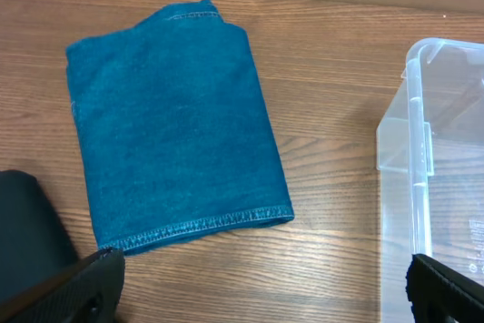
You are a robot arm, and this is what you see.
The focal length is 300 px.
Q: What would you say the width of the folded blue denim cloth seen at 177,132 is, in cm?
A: Probably around 22.5 cm.
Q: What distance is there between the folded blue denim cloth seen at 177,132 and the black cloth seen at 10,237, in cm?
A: approx 20.5 cm
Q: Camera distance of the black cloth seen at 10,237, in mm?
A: The black cloth seen at 10,237 sits about 307 mm away.
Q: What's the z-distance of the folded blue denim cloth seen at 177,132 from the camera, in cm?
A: Its depth is about 33.4 cm.
